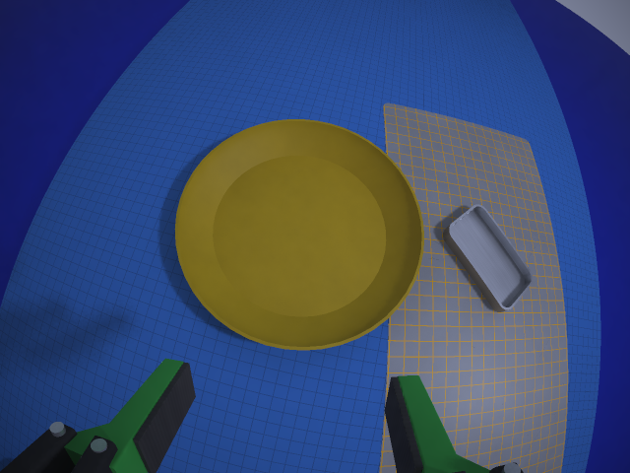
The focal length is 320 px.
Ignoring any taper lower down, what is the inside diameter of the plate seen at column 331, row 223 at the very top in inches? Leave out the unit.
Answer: 9.2
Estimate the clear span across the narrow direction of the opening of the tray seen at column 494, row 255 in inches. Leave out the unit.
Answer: 2.5
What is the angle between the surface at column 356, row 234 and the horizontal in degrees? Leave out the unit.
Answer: 0
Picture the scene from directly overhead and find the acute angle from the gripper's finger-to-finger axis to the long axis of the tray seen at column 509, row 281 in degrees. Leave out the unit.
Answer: 53
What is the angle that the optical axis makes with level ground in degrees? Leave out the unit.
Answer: 67
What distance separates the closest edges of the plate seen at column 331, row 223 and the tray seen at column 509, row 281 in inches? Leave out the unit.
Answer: 1.6
